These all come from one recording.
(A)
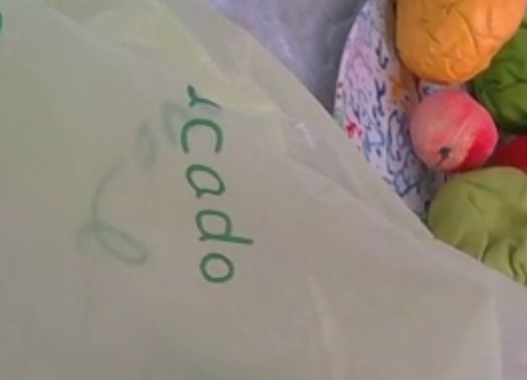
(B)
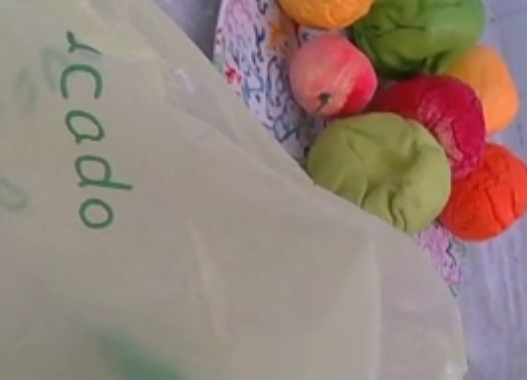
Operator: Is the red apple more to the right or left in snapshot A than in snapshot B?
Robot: right
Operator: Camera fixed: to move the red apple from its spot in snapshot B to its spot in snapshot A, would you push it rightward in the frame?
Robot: yes
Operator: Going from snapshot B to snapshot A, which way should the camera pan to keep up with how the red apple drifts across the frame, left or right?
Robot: right
